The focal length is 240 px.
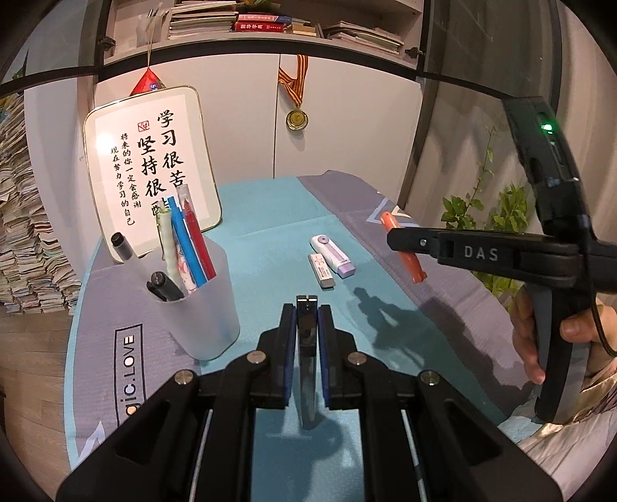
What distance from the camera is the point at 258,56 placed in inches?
17.41

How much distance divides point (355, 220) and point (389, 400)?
0.360m

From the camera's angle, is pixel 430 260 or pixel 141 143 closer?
pixel 141 143

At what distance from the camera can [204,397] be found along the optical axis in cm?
6.1

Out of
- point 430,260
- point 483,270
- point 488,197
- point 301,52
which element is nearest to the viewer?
point 483,270

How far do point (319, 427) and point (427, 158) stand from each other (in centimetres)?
97.2

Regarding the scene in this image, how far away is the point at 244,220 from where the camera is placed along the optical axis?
0.371m

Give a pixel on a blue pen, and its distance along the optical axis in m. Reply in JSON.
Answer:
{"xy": [187, 241], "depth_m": 0.177}

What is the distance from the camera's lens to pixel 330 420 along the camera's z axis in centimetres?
16.0

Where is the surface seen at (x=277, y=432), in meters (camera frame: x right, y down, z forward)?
(-0.026, 0.145, 0.149)

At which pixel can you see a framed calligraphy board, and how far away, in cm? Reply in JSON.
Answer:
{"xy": [150, 170], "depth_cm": 26.7}

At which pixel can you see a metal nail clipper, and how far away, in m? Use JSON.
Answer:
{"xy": [307, 340], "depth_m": 0.109}

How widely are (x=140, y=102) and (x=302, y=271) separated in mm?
348

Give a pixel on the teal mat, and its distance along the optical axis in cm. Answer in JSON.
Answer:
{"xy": [266, 239], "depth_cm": 33.8}

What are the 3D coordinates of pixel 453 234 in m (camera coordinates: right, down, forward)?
(0.073, -0.009, 0.104)

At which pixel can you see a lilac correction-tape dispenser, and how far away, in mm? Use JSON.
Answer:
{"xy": [332, 256], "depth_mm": 303}

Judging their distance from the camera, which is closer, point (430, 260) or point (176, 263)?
point (176, 263)

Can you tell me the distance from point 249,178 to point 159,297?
0.600m

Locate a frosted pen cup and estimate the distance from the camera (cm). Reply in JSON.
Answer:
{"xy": [201, 305], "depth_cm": 15.0}

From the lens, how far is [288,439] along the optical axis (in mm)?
145

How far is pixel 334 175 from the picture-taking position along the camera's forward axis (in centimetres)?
55.6

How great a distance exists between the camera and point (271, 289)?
0.270m

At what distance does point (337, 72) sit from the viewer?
536mm
